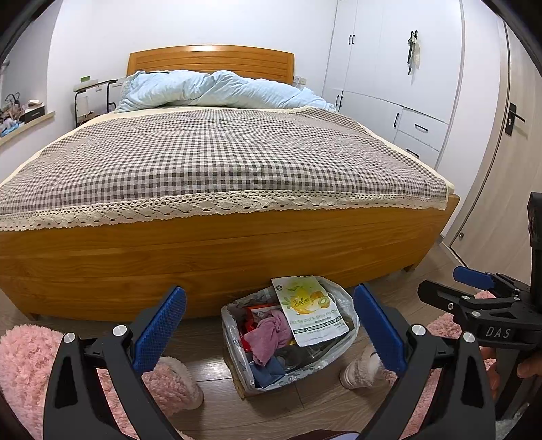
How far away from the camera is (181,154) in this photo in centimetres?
33.9

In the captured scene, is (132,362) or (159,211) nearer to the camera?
(132,362)

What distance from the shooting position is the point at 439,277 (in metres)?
0.812

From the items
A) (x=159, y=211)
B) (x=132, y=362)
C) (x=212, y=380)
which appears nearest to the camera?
(x=132, y=362)

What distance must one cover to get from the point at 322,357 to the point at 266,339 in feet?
0.436

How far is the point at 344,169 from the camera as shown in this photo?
0.402 meters

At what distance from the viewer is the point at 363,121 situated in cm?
164.7

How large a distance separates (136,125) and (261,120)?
46.5 centimetres

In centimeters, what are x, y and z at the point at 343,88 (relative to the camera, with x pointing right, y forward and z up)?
(76.7, 181.2, 139.4)

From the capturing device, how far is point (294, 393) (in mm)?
408

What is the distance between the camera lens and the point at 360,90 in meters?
1.585

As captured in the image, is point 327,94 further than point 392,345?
Yes

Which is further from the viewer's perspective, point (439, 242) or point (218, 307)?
point (439, 242)

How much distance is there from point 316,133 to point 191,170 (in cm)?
52.4

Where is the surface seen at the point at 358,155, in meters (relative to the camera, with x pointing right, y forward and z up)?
(0.243, 0.531, 0.182)

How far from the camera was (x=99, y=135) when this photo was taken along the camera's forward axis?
18.98 inches

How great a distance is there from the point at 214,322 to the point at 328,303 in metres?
0.340

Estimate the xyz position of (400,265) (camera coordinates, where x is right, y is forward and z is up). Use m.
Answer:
(0.526, 0.717, -0.181)

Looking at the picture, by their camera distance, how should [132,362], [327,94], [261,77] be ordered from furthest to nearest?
[327,94] → [261,77] → [132,362]

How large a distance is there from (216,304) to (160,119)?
0.706 metres

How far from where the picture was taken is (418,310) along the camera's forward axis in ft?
2.115

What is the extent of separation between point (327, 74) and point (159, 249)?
2.628 meters

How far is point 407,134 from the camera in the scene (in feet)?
3.993
